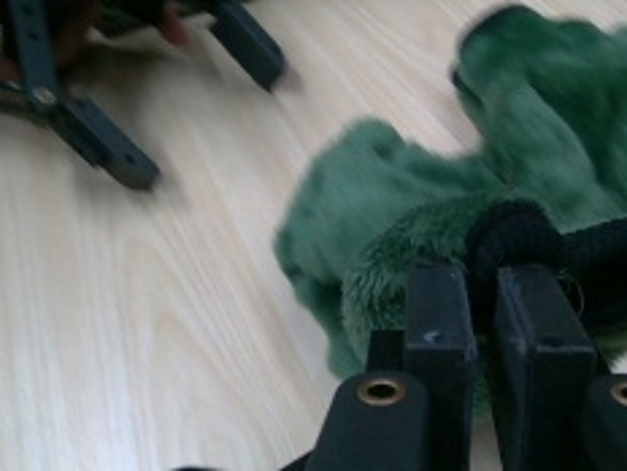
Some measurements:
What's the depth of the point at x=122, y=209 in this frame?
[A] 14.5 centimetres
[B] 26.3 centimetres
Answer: B
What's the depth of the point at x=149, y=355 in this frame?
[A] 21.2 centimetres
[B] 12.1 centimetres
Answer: A
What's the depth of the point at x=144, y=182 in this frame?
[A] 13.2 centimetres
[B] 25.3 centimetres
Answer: B
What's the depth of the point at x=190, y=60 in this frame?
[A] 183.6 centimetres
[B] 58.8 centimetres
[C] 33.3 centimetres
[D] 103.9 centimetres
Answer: C
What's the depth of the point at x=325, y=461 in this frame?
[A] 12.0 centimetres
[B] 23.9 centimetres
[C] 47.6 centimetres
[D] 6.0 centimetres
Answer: D
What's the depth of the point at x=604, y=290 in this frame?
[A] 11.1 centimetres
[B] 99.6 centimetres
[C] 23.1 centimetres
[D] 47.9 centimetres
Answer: A
